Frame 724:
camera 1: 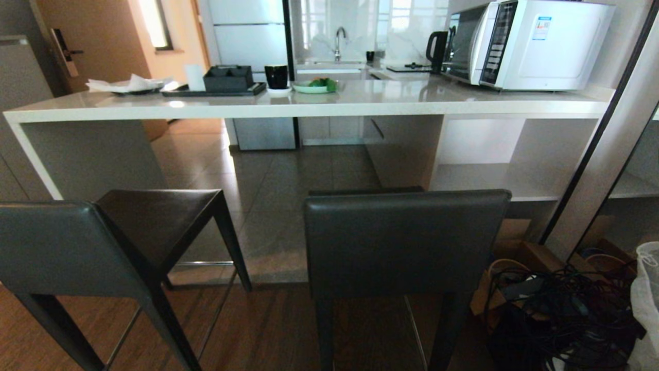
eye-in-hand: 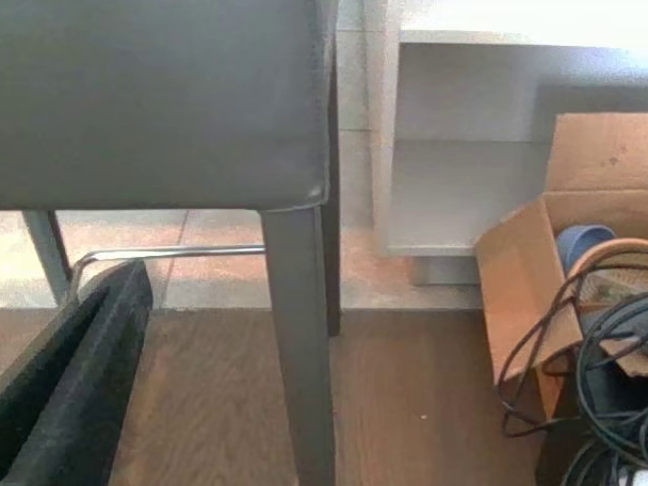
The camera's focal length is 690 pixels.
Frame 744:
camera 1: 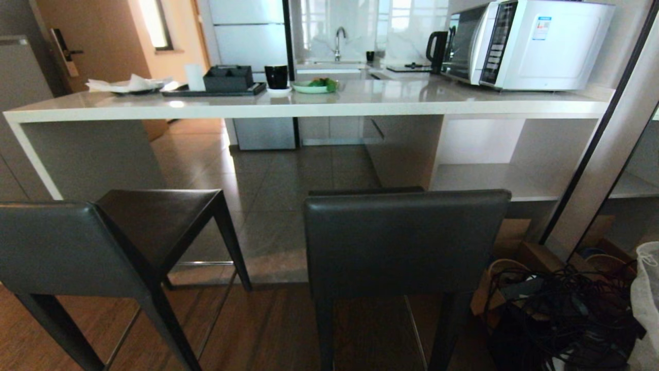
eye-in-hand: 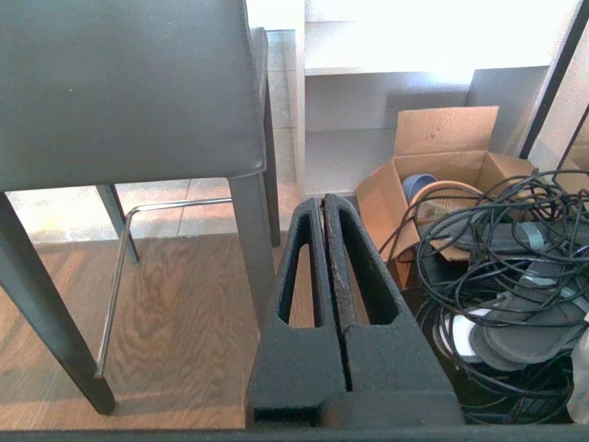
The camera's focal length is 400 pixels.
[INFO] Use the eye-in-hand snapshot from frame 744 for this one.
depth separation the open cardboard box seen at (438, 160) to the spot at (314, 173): 0.172 meters
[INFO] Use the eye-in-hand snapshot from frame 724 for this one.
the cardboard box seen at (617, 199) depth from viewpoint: 0.980 meters
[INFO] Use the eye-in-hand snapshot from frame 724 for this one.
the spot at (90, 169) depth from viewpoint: 0.432 meters
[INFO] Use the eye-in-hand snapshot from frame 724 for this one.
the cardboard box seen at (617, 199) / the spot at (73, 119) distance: 0.806 meters
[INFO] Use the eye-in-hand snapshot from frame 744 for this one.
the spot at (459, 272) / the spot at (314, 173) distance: 0.606 meters
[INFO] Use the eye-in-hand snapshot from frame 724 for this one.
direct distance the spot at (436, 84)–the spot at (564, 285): 0.599 meters
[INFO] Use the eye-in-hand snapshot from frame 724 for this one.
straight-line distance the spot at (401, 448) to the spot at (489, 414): 0.142 meters
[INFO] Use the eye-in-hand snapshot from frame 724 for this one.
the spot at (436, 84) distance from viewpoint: 1.299 meters
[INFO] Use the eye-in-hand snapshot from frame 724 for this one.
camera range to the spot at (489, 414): 0.955 meters
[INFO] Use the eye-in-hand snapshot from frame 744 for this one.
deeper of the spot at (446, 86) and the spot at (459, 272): the spot at (446, 86)
